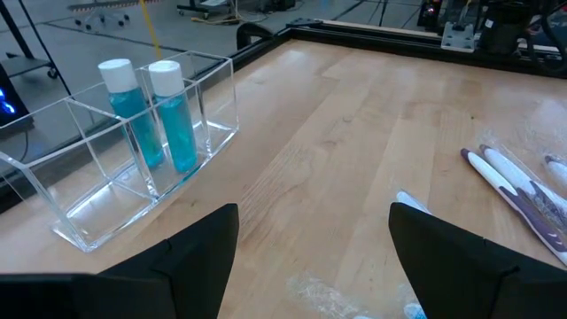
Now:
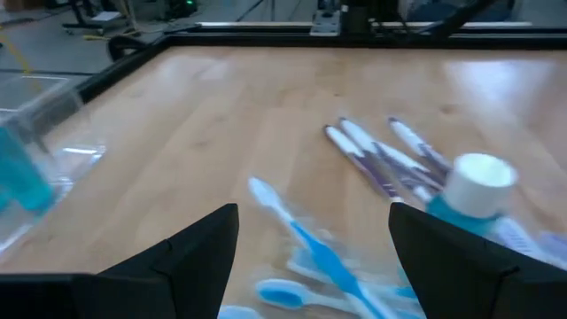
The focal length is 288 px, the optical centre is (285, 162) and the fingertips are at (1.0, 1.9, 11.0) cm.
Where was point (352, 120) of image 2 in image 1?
[497, 150]
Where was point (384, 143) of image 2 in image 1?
[542, 185]
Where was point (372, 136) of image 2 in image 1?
[526, 173]
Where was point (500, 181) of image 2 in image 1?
out of view
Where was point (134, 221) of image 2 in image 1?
[268, 205]
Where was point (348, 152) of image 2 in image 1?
[497, 186]
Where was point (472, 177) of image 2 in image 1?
out of view
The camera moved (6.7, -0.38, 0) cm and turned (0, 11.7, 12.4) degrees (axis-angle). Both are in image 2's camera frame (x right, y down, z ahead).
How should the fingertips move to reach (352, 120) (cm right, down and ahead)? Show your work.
In image 1: (497, 150)
Lens distortion: small
Corrected for the turn = (497, 150) rotated by (0, -11.7, -12.4) degrees = (411, 117)
Shift in x = 411 - 352 = 59 px
Pixels from centre = 411 - 285 = 126 px
Depth = (focal length * move right - pixels from centre * move ahead) / shift = (288 * 6.7 - 126 * 0) / 59 = (1929.6 - 0) / 59 = 1929.6 / 59 = 32.7 cm
Right of the camera = (x - centre x) * depth / focal length = (352 - 285) * 32.7 / 288 = 7.6 cm
Down from the camera = (y - centre y) * depth / focal length = (120 - 162) * 32.7 / 288 = -4.8 cm
Offset = (right, down, depth) - fingertips = (7.6, -4.8, 32.7) - (1.0, 1.9, 11.0) = (6.6, -6.7, 21.7) cm
If I closed now, would that point be between the fingertips? no
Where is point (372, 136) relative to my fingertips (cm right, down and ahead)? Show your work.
In image 1: (526, 173)
Lens distortion: small
Corrected for the turn = (526, 173) rotated by (0, -11.7, -12.4) degrees = (437, 132)
Shift in x = 437 - 372 = 65 px
Pixels from centre = 437 - 285 = 152 px
Depth = (focal length * move right - pixels from centre * move ahead) / shift = (288 * 6.7 - 152 * 0) / 65 = (1929.6 - 0) / 65 = 1929.6 / 65 = 29.7 cm
Right of the camera = (x - centre x) * depth / focal length = (372 - 285) * 29.7 / 288 = 9.0 cm
Down from the camera = (y - centre y) * depth / focal length = (136 - 162) * 29.7 / 288 = -2.7 cm
Offset = (right, down, depth) - fingertips = (9.0, -2.7, 29.7) - (1.0, 1.9, 11.0) = (8.0, -4.6, 18.7) cm
If I closed now, would that point be between the fingertips? no
